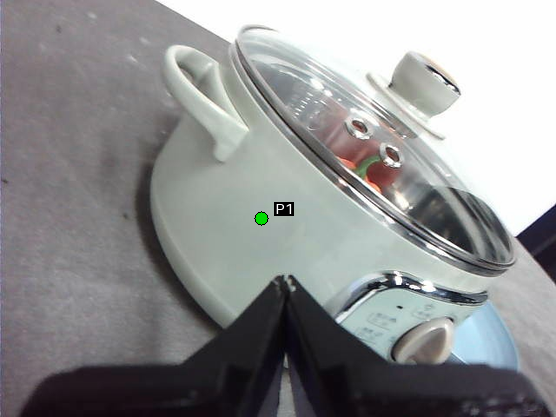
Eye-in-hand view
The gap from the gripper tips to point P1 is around 0.09 m.
